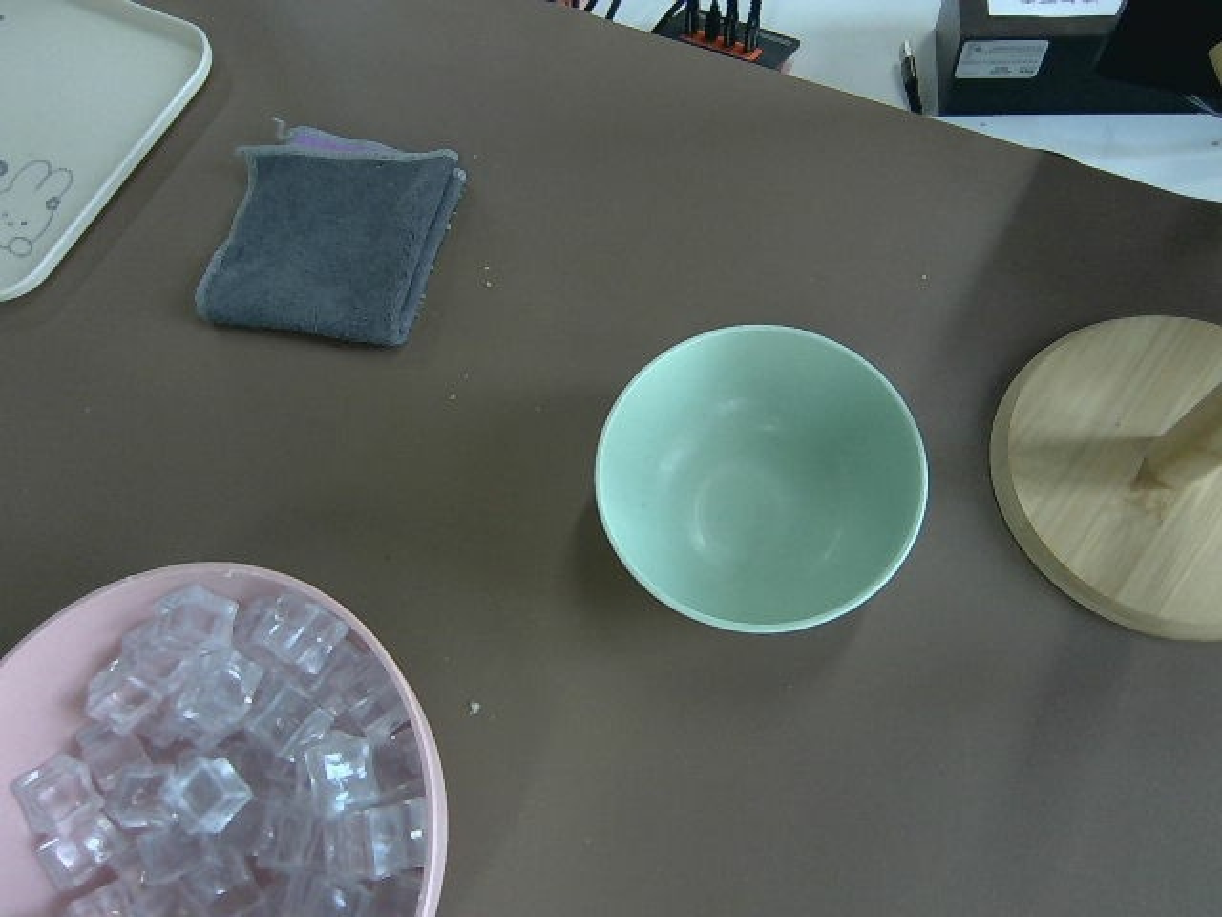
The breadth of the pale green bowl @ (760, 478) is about 5.2 inches.
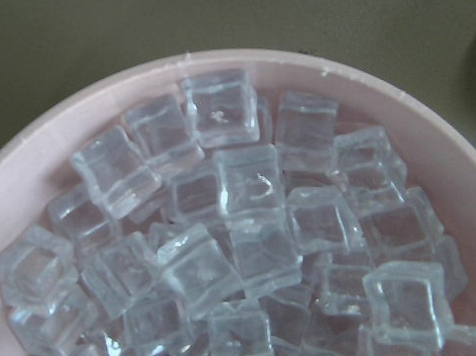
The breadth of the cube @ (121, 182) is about 0.9 inches.
